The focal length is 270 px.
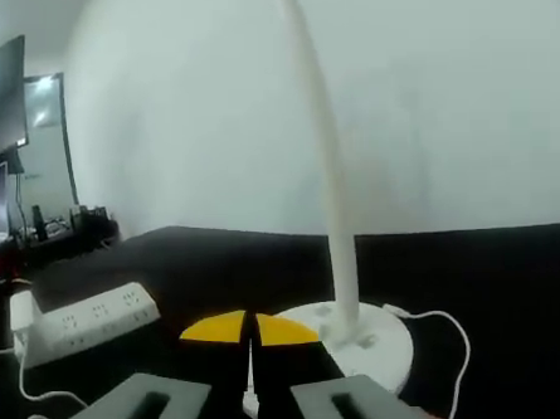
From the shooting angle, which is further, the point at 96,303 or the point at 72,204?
the point at 72,204

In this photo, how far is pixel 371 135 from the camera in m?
0.42

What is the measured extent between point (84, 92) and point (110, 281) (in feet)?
5.49

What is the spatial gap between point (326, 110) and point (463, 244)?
11.93 inches

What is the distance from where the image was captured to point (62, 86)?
75.54 inches

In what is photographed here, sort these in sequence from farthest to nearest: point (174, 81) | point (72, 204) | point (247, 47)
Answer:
1. point (72, 204)
2. point (174, 81)
3. point (247, 47)

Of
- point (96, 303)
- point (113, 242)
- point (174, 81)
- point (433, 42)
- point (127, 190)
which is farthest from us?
point (113, 242)

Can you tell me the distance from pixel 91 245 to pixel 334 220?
155.3cm

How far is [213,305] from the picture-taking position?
31.4cm

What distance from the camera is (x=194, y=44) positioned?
24.03 inches

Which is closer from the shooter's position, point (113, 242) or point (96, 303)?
point (96, 303)

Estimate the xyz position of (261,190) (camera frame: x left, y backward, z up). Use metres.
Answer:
(0.043, -0.608, 0.043)

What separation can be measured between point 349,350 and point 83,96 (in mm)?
2056

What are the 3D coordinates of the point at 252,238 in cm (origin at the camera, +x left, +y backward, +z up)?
(6.1, -59.3, -6.5)

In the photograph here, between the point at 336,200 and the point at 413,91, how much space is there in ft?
1.03

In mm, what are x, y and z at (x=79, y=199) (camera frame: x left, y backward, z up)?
(1932, -2070, 71)

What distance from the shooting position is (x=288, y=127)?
1.702 feet

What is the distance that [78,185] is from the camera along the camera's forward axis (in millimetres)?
1978

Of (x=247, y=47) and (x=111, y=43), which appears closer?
(x=247, y=47)

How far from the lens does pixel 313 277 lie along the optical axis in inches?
13.74

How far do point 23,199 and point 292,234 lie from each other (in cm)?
299.7

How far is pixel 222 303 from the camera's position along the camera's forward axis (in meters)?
0.32

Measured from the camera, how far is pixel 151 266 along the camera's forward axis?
19.62 inches
